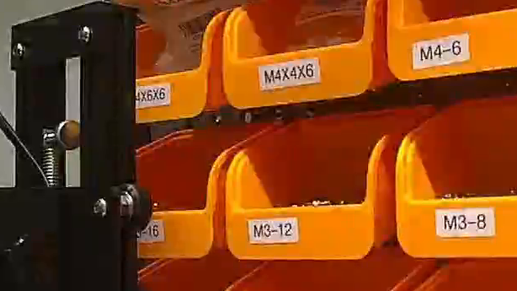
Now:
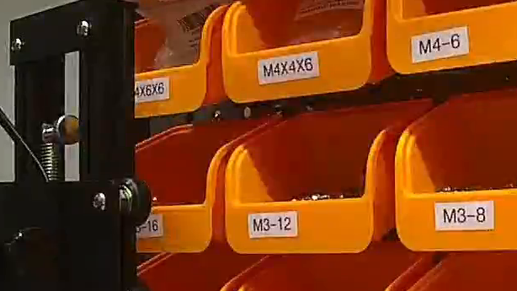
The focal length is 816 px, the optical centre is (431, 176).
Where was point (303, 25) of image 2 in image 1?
[304, 31]
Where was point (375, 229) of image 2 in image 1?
[375, 235]
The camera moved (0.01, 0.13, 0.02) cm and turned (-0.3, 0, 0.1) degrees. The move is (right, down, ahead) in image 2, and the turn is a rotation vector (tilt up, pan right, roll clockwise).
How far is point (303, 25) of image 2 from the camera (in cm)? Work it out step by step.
Match in image 1: (304, 31)
Lens distortion: small
Corrected for the turn = (304, 31) rotated by (0.3, 0, -0.1) degrees = (304, 27)
Parallax in y = 27 − 25 = 2 px, too small to triangulate
Estimated depth ≈ 43.3 cm
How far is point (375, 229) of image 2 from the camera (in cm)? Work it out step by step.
Match in image 1: (375, 235)
Lens distortion: small
Corrected for the turn = (375, 235) rotated by (0.3, 0, -0.1) degrees = (375, 231)
Parallax in y = 231 − 229 = 2 px, too small to triangulate
Estimated depth ≈ 37.1 cm
